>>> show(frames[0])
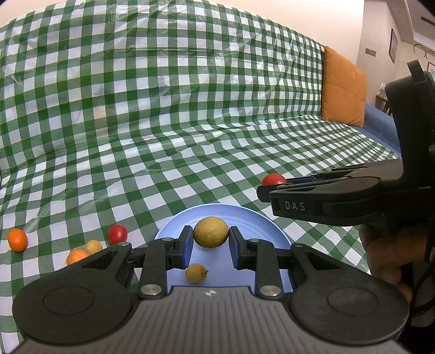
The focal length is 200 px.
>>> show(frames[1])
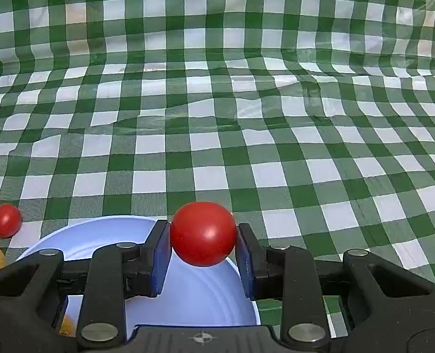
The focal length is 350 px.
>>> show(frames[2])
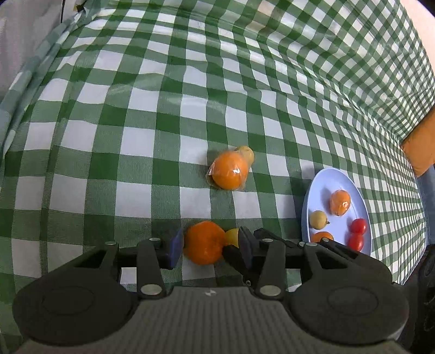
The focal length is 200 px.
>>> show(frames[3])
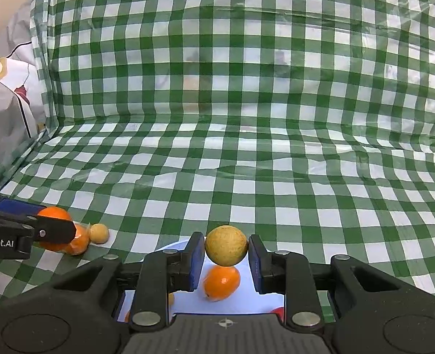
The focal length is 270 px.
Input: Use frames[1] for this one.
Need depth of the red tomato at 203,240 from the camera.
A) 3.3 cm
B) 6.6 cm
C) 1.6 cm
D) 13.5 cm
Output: D
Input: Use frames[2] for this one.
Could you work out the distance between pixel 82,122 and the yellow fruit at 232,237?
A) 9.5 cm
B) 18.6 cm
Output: B
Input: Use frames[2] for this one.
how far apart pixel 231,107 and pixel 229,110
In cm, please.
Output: 0.7 cm
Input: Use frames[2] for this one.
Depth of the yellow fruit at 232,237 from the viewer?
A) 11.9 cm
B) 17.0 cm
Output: B
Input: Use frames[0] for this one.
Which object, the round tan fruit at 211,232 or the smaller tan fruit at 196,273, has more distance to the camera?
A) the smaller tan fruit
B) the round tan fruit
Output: A
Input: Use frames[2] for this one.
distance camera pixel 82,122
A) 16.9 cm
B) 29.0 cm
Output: A
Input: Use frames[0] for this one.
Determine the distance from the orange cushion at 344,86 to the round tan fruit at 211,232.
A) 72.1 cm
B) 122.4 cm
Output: B
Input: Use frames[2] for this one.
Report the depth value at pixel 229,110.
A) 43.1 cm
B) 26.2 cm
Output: B
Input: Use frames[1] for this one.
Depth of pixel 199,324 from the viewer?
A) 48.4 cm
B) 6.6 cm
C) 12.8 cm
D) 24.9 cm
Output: D
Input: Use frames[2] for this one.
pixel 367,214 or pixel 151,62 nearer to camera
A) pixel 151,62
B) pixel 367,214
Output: A
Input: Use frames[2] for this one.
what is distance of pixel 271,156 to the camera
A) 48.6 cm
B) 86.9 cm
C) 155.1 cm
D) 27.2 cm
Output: D
